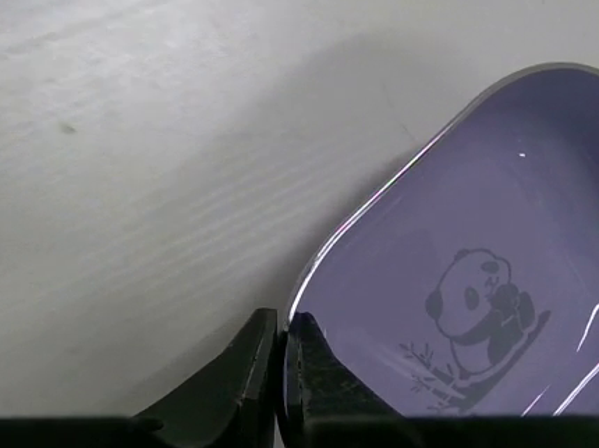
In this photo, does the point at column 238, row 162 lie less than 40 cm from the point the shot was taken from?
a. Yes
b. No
a

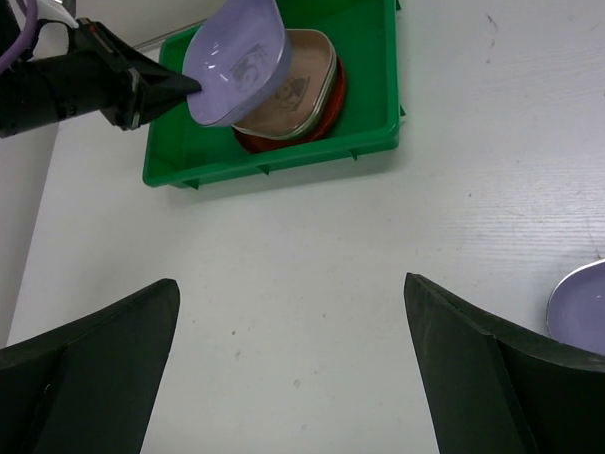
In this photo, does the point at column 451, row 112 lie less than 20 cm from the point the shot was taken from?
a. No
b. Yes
a

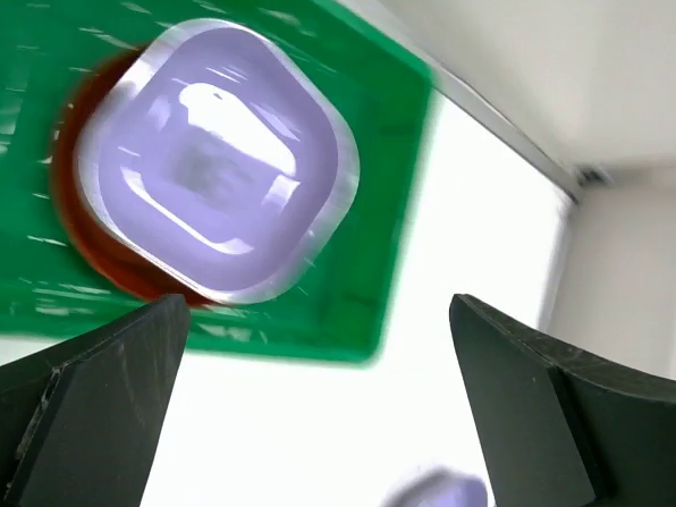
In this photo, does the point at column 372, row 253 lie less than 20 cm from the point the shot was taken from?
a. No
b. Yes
a

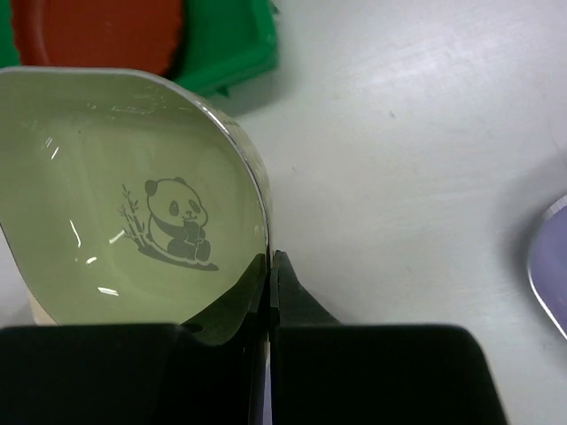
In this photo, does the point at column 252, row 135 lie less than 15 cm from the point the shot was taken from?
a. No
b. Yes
a

